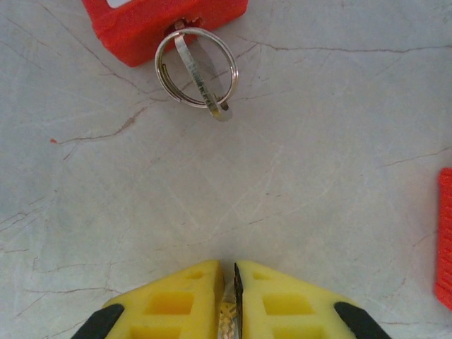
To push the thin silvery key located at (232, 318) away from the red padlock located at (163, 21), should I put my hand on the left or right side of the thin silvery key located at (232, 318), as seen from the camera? Left.
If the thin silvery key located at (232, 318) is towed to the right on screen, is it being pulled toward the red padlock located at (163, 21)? No.
